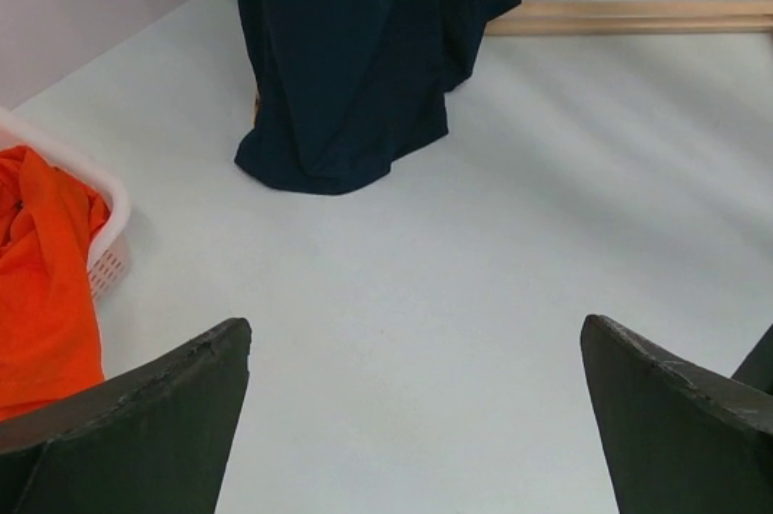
Question: Is the gap between the fingertips and the orange garment near [28, 221] smaller than 800 mm?
Answer: yes

